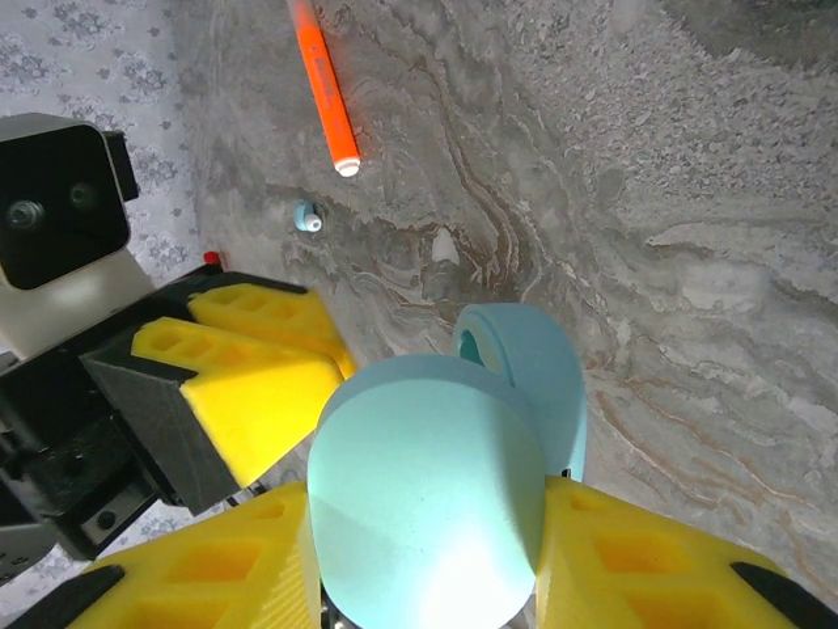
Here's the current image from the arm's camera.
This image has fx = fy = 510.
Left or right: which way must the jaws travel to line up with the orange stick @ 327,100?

left

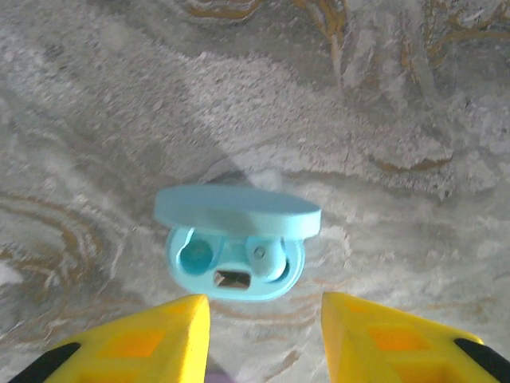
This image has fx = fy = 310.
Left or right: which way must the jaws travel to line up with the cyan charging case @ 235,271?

left

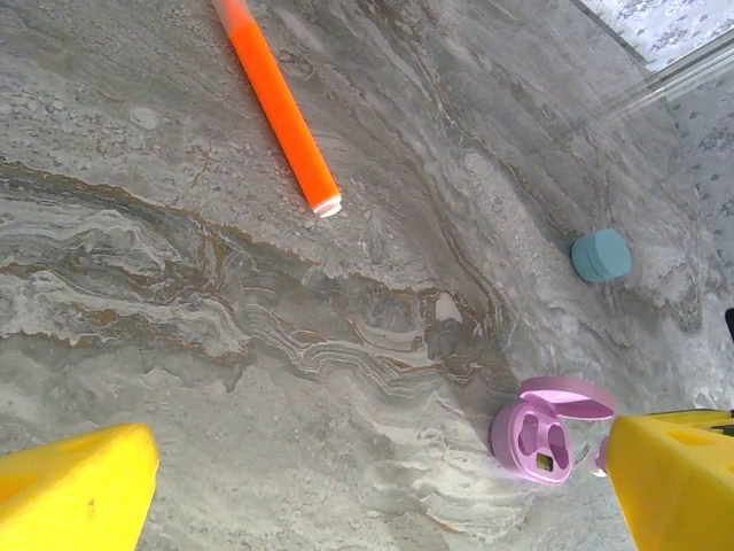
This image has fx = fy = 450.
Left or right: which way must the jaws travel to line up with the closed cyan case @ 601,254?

right

